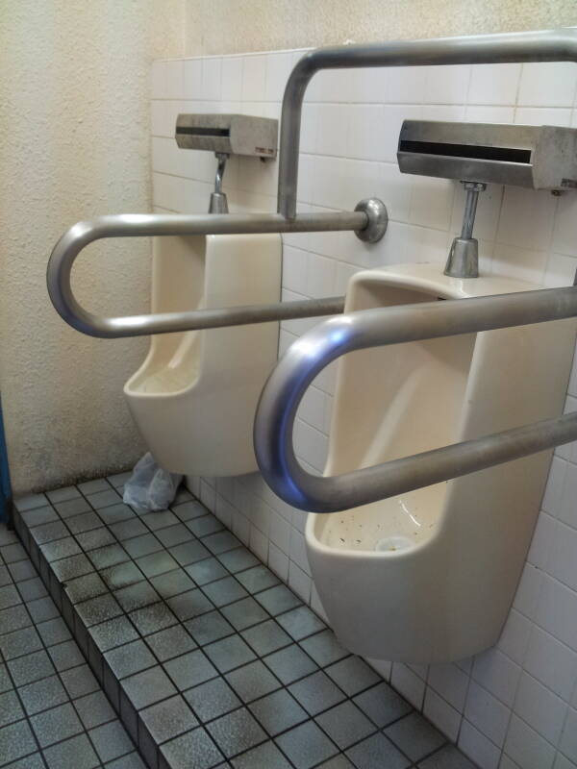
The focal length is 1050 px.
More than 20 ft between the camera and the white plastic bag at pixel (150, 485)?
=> No.
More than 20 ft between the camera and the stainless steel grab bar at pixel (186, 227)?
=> No.
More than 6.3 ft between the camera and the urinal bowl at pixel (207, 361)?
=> Yes.
